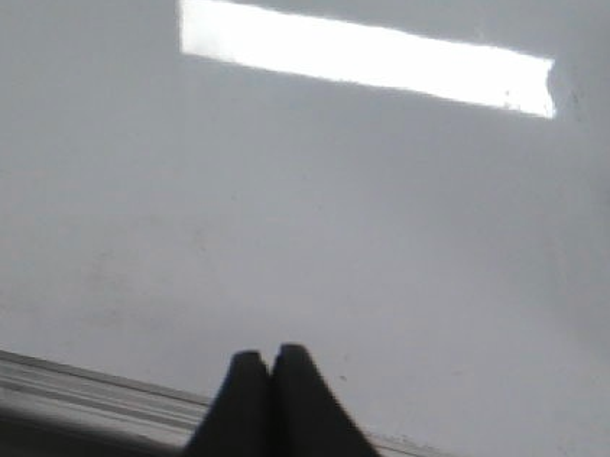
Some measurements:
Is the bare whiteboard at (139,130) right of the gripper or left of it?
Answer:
Pretty sure it's left.
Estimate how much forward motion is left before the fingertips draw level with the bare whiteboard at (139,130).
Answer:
156 mm from the fingertips.
